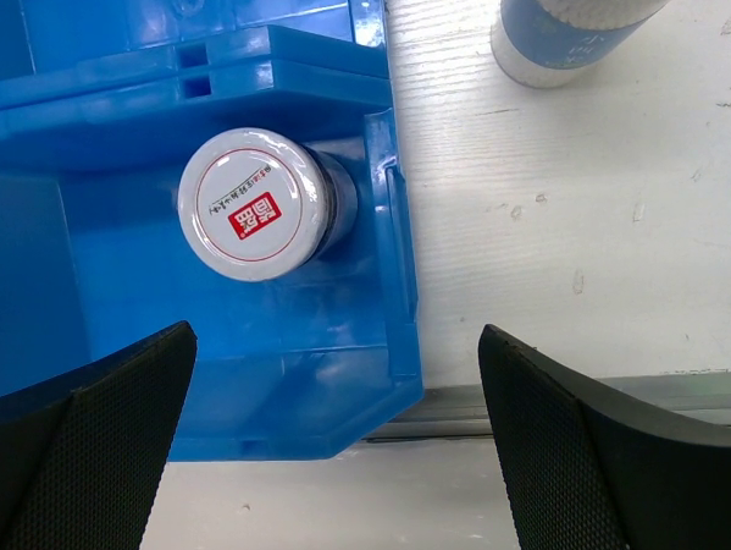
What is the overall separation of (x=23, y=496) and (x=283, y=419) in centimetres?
13.5

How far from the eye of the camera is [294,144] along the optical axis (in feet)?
0.61

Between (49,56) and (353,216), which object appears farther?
(49,56)

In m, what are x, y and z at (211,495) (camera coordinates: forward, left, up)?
(0.322, 0.106, -0.151)

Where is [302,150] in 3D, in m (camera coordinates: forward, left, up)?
(0.185, 0.025, 0.048)

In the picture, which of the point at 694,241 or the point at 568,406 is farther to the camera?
the point at 694,241

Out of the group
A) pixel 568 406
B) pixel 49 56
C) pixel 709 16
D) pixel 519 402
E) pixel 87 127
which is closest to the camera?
pixel 568 406

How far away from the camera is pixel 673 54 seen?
0.804 ft

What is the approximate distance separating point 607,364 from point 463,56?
0.19 m

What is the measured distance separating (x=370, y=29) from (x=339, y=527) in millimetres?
292

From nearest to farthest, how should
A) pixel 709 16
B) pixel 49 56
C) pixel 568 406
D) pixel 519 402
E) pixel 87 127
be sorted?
pixel 568 406
pixel 519 402
pixel 87 127
pixel 709 16
pixel 49 56

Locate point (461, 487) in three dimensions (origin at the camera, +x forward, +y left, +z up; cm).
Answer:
(29.3, -6.0, -13.1)

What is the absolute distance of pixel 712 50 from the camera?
242 millimetres

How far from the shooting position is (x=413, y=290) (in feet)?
0.78

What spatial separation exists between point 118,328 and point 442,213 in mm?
224

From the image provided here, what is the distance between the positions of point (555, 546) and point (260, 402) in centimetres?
15.9

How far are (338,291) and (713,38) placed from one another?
0.765ft

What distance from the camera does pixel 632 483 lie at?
6.8 cm

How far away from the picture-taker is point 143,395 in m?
0.11

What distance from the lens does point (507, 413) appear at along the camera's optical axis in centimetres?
12.5

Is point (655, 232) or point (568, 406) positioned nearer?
point (568, 406)

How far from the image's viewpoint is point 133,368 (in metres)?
0.11

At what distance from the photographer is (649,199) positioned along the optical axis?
257mm
